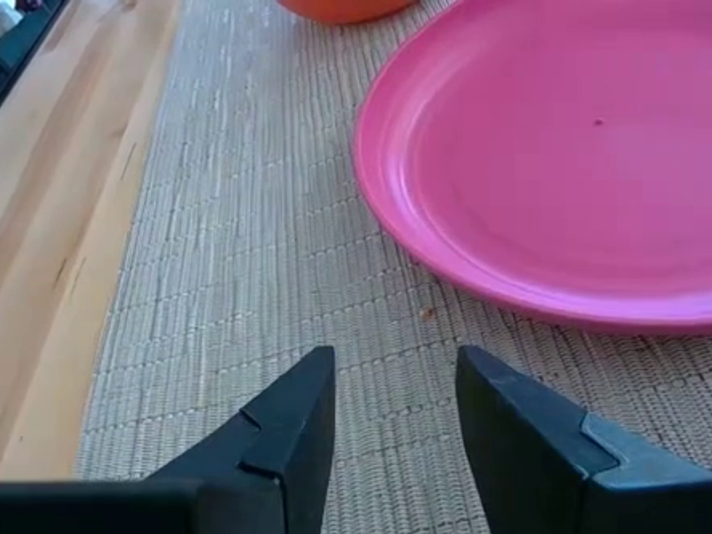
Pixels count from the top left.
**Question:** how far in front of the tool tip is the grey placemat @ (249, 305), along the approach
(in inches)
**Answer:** 3.7

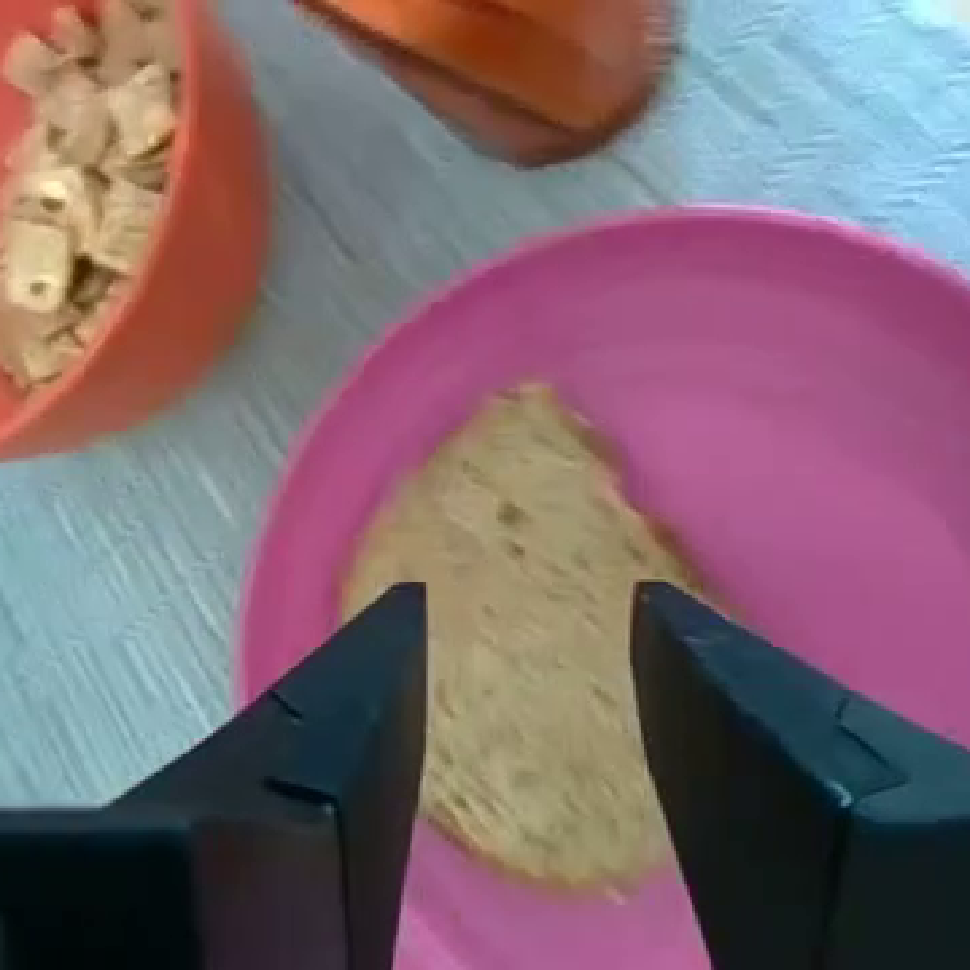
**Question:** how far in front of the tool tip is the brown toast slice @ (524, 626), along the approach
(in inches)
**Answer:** 2.8

